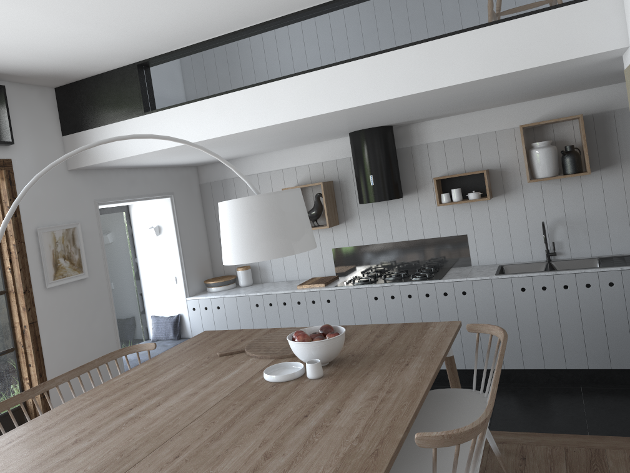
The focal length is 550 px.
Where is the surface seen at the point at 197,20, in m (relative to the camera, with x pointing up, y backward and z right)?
(1.37, -3.39, -0.75)

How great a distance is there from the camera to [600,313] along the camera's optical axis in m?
4.36

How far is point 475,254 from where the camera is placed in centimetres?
521

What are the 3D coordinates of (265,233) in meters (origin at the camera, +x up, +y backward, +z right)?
(0.01, -2.40, -0.22)

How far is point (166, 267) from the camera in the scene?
588 cm

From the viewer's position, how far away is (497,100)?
4426 mm

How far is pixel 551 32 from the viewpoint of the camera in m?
3.03

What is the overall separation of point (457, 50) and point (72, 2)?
216 cm

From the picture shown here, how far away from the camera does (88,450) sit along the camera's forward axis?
2.26 meters

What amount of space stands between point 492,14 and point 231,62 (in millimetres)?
1754

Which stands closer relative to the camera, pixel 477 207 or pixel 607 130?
pixel 607 130

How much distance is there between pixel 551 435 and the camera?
136 inches

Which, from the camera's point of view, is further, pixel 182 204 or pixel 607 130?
pixel 182 204

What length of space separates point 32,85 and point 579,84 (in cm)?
425

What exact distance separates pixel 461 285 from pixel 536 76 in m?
1.89

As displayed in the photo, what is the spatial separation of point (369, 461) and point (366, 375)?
83cm

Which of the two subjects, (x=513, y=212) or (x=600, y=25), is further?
(x=513, y=212)

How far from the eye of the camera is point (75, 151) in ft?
7.25

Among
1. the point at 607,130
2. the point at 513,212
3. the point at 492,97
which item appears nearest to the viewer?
the point at 492,97

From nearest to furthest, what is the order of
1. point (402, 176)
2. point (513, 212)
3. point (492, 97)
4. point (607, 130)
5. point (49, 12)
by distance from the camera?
point (49, 12)
point (492, 97)
point (607, 130)
point (513, 212)
point (402, 176)

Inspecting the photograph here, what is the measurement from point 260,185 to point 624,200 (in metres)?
3.39

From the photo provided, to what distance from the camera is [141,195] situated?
530cm

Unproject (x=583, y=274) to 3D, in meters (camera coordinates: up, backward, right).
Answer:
(-0.29, -4.37, 2.05)
